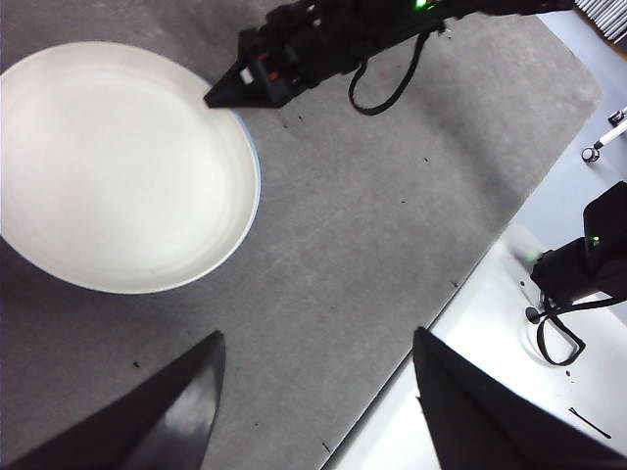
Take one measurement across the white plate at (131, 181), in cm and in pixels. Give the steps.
Physical size: about 18.8 cm
Edge pixels: (129, 293), (131, 47)
Size in pixels = sqrt((131 - 129)^2 + (293 - 47)^2) = 246 px
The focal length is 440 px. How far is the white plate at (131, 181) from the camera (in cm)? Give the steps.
Depth = focal length * physical size / size in pixels = 440 * 18.8 / 246 = 33.6 cm
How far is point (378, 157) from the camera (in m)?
0.519
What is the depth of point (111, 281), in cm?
30.3
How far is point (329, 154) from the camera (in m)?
0.489
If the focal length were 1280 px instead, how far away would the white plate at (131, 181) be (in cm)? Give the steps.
Depth = focal length * physical size / size in pixels = 1280 * 18.8 / 246 = 97.8 cm
